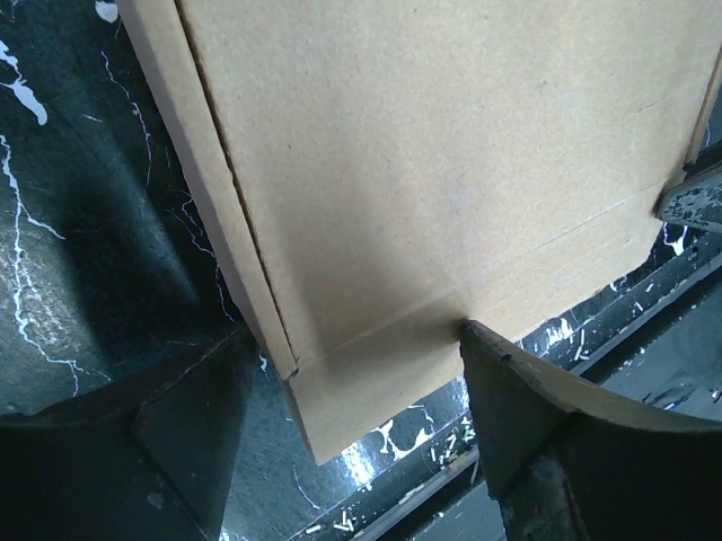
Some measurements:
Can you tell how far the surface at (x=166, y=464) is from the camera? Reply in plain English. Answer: The depth of the surface at (x=166, y=464) is 8.3 cm.
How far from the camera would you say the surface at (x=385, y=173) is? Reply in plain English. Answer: Along the camera's viewing axis, the surface at (x=385, y=173) is 11.2 cm out.
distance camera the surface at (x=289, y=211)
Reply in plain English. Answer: From the viewpoint of this photo, the surface at (x=289, y=211) is 10.3 cm away.
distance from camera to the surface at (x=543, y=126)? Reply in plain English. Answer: The surface at (x=543, y=126) appears at a camera distance of 13.2 cm.
